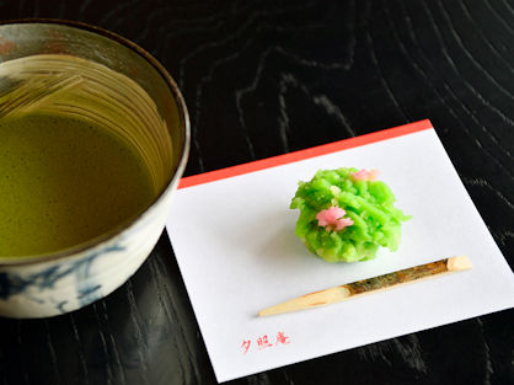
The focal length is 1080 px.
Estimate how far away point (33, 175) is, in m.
0.436
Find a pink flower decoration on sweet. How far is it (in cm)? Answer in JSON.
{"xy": [333, 218], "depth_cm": 42.9}
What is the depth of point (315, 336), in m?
0.426
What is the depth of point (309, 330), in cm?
42.7
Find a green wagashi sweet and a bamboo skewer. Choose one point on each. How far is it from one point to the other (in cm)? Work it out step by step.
Green wagashi sweet: pixel (347, 214), depth ≈ 43.1 cm
Bamboo skewer: pixel (369, 285), depth ≈ 43.6 cm
Gap in the image plane ≈ 3.1 cm
Depth gap = 43.6 - 43.1 = 0.5 cm
Straight-line distance = sqrt(gap in the image plane^2 + depth gap^2) = sqrt(3.1^2 + 0.5^2) = 3.1 cm
